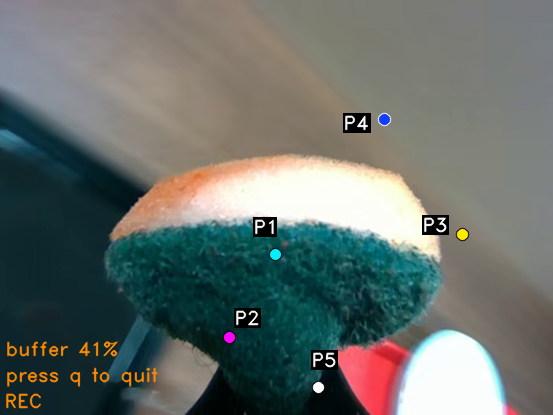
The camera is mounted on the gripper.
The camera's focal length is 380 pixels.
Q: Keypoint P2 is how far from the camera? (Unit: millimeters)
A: 67
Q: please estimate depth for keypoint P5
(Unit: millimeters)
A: 70
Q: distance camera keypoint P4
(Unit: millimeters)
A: 491
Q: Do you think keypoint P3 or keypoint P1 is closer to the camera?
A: keypoint P1
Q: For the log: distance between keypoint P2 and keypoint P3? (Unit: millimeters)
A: 597
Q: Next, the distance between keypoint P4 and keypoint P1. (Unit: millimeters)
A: 472
